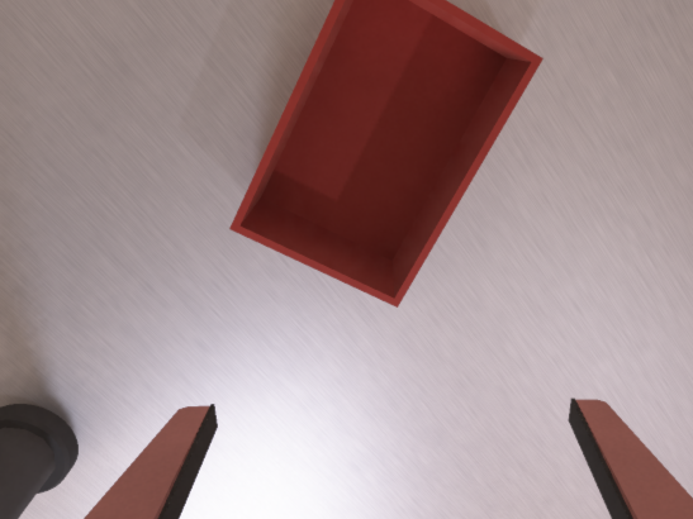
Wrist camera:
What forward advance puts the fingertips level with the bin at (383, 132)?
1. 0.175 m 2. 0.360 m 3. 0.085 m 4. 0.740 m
2. 0.360 m
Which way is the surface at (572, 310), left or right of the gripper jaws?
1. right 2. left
1. right
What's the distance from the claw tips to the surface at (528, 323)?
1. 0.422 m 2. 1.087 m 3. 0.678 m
1. 0.422 m
